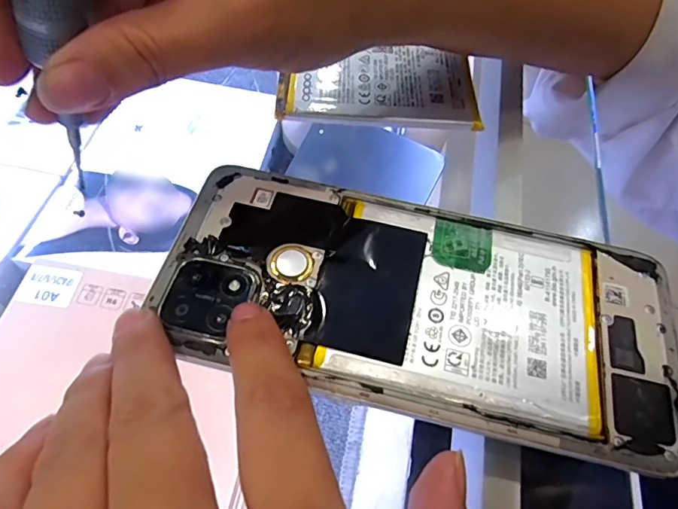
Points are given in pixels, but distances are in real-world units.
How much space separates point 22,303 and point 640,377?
0.395 meters

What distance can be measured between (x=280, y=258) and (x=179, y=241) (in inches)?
1.35

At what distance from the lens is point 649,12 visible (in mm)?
196

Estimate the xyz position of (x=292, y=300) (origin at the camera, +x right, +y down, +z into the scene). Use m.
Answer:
(-0.015, 0.015, 0.150)

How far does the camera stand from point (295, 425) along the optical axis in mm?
102

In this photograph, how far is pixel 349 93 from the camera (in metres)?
0.208

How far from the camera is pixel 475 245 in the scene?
164 millimetres

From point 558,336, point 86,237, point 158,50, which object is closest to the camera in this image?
point 158,50

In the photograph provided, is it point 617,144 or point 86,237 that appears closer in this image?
point 617,144

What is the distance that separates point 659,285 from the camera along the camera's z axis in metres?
0.159

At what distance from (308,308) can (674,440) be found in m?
0.110

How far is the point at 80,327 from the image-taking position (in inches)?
14.01

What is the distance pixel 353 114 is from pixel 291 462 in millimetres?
148

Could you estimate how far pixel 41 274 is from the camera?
1.231 feet

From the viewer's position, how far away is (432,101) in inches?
8.17

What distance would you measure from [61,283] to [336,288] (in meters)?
0.307

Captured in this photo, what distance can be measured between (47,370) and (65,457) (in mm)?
288

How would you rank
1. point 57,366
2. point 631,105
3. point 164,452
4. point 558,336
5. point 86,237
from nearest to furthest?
1. point 164,452
2. point 558,336
3. point 631,105
4. point 57,366
5. point 86,237

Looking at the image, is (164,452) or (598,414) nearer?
(164,452)

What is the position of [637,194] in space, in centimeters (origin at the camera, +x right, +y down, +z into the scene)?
(18.5, -3.7, 29.5)

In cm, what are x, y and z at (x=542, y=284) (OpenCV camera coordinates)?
(6.7, 1.0, 15.7)

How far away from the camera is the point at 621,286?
158 mm

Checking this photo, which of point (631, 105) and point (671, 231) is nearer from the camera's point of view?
point (631, 105)
